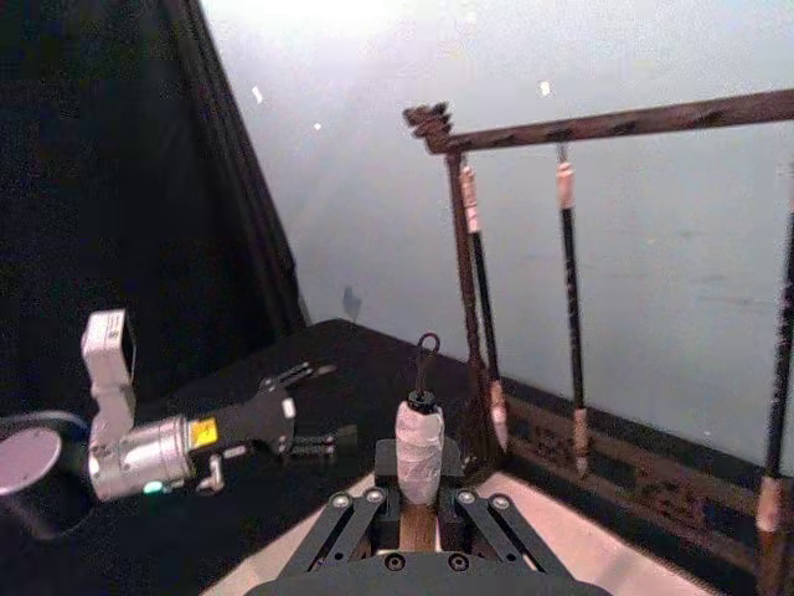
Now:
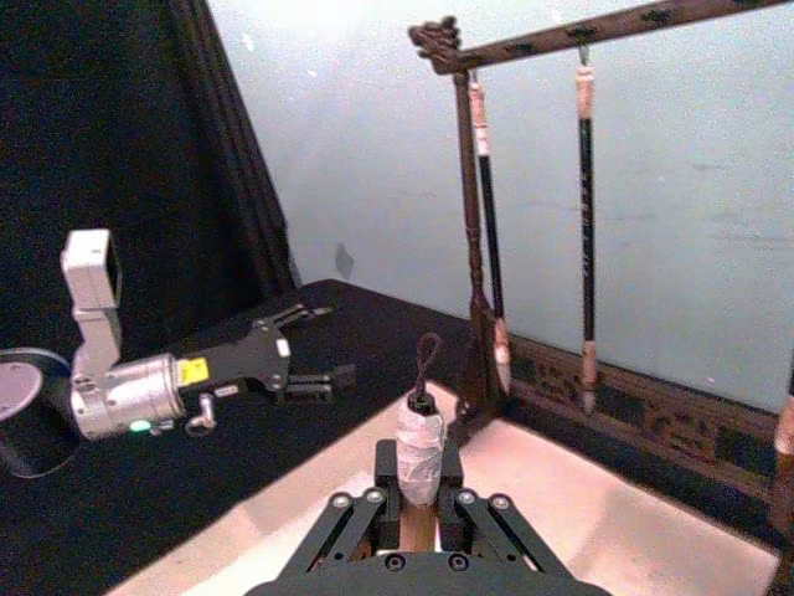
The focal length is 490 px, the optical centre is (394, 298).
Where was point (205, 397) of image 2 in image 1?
[214, 459]
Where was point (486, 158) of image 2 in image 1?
[478, 233]
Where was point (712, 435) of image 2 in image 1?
[699, 505]
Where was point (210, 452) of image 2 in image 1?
[219, 505]
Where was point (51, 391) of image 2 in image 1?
[69, 457]
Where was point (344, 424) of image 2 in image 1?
[349, 476]
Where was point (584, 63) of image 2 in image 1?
[564, 159]
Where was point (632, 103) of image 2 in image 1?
[618, 172]
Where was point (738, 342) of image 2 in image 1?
[731, 399]
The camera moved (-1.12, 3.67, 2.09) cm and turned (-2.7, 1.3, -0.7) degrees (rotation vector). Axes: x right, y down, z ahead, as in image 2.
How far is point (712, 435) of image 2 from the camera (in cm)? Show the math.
Same point in image 1: (699, 505)
Lens distortion: small
Without the rotation = (699, 505) rotated by (2.7, -1.3, 0.7) degrees = (676, 479)
Disparity in y = 479 − 435 = 44 px
Pixels from centre = 479 − 298 = 181 px
Depth = (focal length × move down − pixels from centre × move ahead) / disparity = (490 × 3.67 − 181 × 2.09) / 44 = (1798.3 − 378.29) / 44 = 1420.01 / 44 = 32.3 cm
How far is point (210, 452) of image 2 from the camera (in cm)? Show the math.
Same point in image 1: (219, 505)
Lens distortion: small
Without the rotation = (219, 505) rotated by (2.7, -1.3, 0.7) degrees = (207, 478)
Disparity in y = 478 − 452 = 26 px
Pixels from centre = 478 − 298 = 180 px
Depth = (focal length × move down − pixels from centre × move ahead) / disparity = (490 × 3.67 − 180 × 2.09) / 26 = (1798.3 − 376.2) / 26 = 1422.1 / 26 = 54.7 cm
